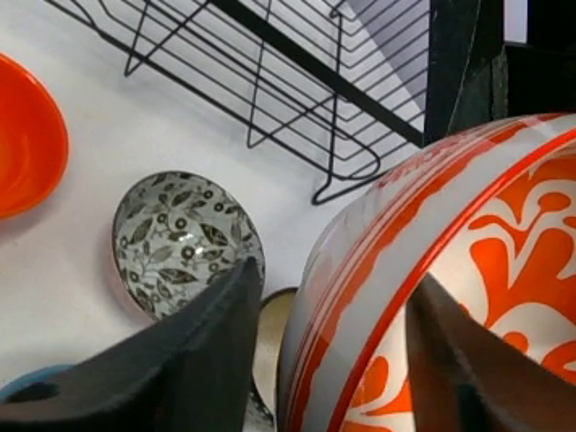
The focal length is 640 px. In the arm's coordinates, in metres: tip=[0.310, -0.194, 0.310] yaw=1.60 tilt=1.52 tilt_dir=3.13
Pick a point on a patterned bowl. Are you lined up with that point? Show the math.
Patterned bowl: pixel (182, 232)
Going straight down, the gripper lands at: (331, 279)
Gap right in the picture ≈ 0.089 m (measured parallel to the ground, though from here the point appears left of the landing spot)
Gap up in the picture ≈ 0.186 m
Picture right, in the arm's axes = (cos(yaw), sin(yaw)) = (cos(1.60), sin(1.60)) = (-0.029, 1.000)
Picture up, in the arm's axes = (-sin(yaw), cos(yaw)) = (-1.000, -0.029)
Move = gap right × picture right + gap up × picture up = 0.089 × (-0.029, 1.000) + 0.186 × (-1.000, -0.029) = (-0.189, 0.084) m
Target = tip + move = (0.310, -0.194) + (-0.189, 0.084) = (0.121, -0.110) m
Length of the move = √((-0.189)² + 0.084²) = 0.207 m
Lined up (within 0.02 m)? 0.207 ≥ 0.02, so no
